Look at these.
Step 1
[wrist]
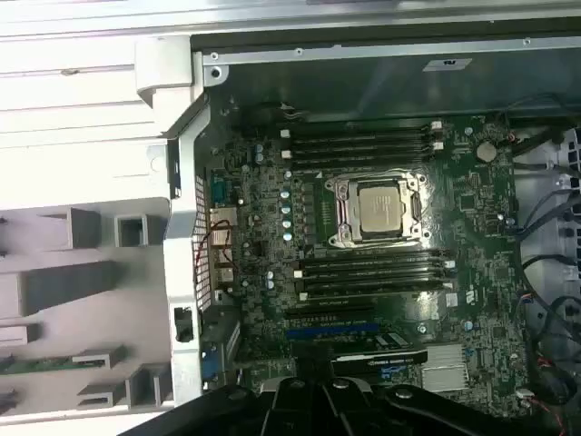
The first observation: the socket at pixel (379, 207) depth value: 13.9in.
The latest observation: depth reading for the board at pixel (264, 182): 14.1in.
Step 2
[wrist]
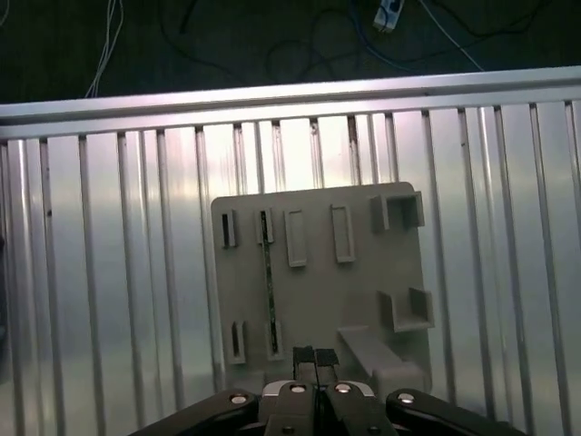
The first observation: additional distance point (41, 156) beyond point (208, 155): 3.1in.
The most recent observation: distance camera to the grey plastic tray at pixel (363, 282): 14.2in.
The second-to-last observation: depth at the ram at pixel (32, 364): 14.0in.
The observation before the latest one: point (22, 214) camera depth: 14.3in.
